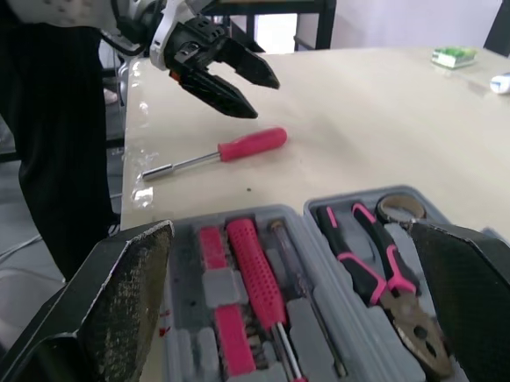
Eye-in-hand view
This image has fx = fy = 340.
**Question:** Suppose the red handle stays put and the dark tape roll gets nudged toward it. Seen from the camera, does the dark tape roll slide left or right?
**Answer:** Left

**Question:** Is the red handle's center x pixel coordinate greater than the dark tape roll's?
**Answer:** No

**Question:** Taking image rows numbered from the top, is the row of the dark tape roll minus the row of the red handle negative or positive?
**Answer:** Positive

